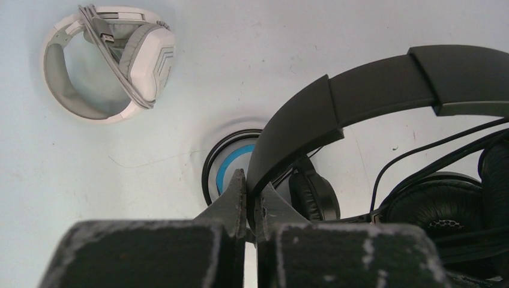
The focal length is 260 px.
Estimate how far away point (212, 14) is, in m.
0.475
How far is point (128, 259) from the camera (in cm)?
3.1
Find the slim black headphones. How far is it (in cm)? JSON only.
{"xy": [448, 77], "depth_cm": 7.1}
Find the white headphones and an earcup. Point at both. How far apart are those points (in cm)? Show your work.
White headphones: pixel (128, 31), depth: about 36.9 cm
Earcup: pixel (437, 205), depth: about 17.4 cm
Difference across the image: about 37.0 cm
Depth difference = 36.9 - 17.4 = 19.5 cm
Straight-line distance = sqrt(difference across the image^2 + depth difference^2) = sqrt(37.0^2 + 19.5^2) = 41.8 cm
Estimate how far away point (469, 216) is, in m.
0.165
